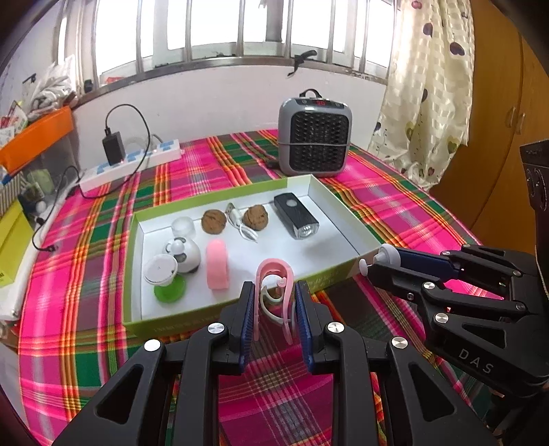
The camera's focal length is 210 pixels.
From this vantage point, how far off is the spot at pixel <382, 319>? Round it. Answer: approx. 17 centimeters
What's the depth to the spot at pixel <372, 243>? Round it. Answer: approx. 20 centimeters
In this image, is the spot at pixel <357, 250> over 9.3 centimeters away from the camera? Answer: yes
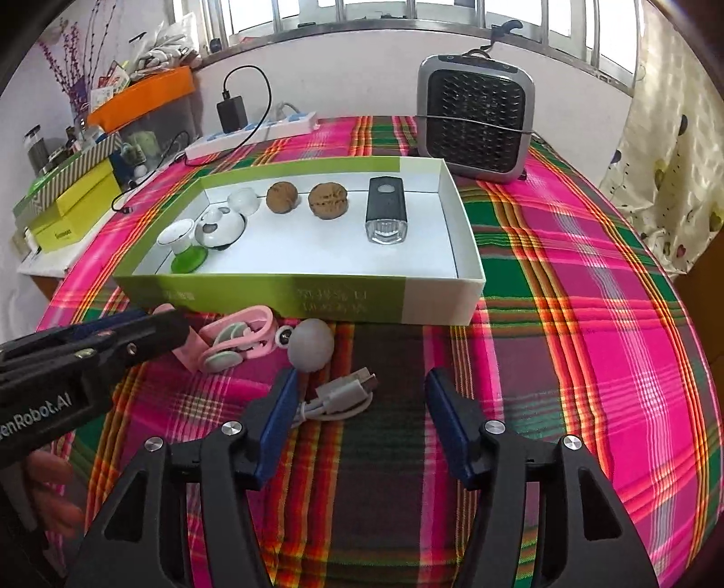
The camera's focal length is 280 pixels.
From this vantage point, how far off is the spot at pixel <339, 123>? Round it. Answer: approx. 42 centimeters
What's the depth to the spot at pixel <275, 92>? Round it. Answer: approx. 46 centimeters
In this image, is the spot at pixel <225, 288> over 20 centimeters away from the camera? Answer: no
